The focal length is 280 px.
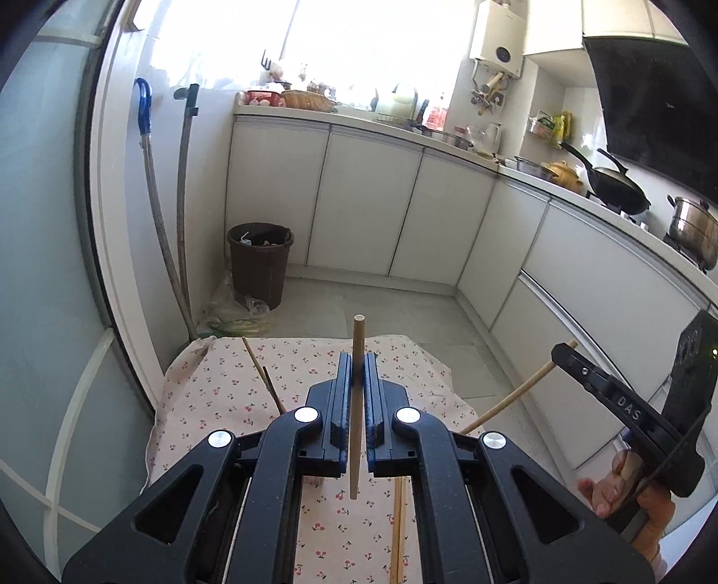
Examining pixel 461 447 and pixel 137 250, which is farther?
pixel 137 250

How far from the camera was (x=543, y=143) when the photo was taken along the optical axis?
1.234 metres

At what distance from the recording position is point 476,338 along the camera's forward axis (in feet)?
4.094

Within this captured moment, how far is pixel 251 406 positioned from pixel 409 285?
112.6 centimetres

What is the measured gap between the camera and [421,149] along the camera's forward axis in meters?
1.049

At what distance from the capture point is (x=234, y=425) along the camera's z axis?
39.7cm

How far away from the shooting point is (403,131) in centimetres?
99.1

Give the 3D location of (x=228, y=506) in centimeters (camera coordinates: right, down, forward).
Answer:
(-3.3, 5.4, 4.8)

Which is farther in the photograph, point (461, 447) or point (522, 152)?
point (522, 152)

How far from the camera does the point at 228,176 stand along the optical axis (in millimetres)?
1001

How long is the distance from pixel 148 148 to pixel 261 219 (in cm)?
79.4

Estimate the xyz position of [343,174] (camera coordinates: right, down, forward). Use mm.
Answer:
(-68, -490, 1074)

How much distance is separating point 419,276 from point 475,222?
1.321 ft

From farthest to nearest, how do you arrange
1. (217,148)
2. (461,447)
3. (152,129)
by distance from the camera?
(217,148) > (152,129) > (461,447)

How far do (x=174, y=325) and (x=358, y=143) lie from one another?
94.9 cm

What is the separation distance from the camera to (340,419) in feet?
0.252

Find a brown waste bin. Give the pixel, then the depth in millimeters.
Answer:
(260, 265), 943 millimeters

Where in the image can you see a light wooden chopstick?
(357, 404)

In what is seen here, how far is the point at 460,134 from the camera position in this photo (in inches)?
56.04

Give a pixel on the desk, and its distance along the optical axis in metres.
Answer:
[216, 395], 0.435 metres
